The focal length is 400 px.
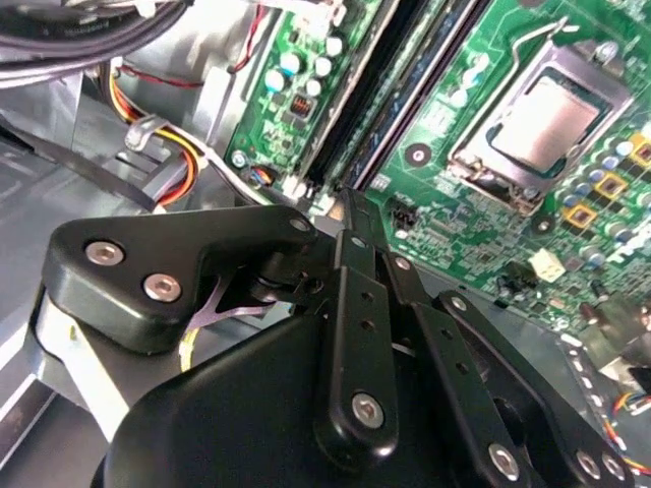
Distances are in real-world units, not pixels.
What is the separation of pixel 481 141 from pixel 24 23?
16.7 centimetres

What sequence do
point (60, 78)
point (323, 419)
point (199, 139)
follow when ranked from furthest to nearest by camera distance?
1. point (199, 139)
2. point (60, 78)
3. point (323, 419)

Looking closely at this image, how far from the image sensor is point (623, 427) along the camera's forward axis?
0.20m

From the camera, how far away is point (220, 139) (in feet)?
0.66

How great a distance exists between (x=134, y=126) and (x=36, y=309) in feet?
0.34

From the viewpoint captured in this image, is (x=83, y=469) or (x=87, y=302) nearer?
(x=87, y=302)

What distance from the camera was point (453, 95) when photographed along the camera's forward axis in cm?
17.1

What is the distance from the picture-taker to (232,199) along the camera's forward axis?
0.22 metres

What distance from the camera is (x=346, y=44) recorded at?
0.16 meters

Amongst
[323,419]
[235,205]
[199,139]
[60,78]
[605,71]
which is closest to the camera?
[323,419]

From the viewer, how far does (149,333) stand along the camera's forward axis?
6.8cm

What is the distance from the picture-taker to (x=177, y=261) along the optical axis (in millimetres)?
80

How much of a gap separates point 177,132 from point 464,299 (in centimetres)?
13.7

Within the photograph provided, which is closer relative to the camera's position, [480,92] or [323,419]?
[323,419]

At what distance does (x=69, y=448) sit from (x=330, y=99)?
18.4cm

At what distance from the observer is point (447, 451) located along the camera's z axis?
0.07 m

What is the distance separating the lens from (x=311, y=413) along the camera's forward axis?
0.218ft

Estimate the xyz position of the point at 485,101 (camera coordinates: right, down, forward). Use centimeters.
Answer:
(6.8, -5.9, 17.0)

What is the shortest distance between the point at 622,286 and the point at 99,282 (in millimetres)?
253

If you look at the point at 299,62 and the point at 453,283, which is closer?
the point at 299,62

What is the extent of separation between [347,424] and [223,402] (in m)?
0.02

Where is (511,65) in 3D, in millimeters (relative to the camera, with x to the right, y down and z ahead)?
(76, -71, 163)

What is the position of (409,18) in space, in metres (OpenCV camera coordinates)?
(0.033, -0.086, 0.155)
